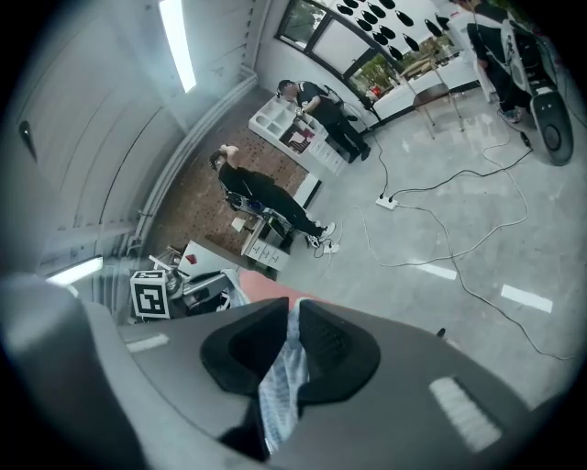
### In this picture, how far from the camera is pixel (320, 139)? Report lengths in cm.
217.9 centimetres.

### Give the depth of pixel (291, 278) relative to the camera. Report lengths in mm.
1913 millimetres.

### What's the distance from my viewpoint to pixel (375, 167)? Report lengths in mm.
1561 millimetres.

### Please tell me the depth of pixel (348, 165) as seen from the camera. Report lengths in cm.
223.7 centimetres.

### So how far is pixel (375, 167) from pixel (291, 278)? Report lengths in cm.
189.8 centimetres.

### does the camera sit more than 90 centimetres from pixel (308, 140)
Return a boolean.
True

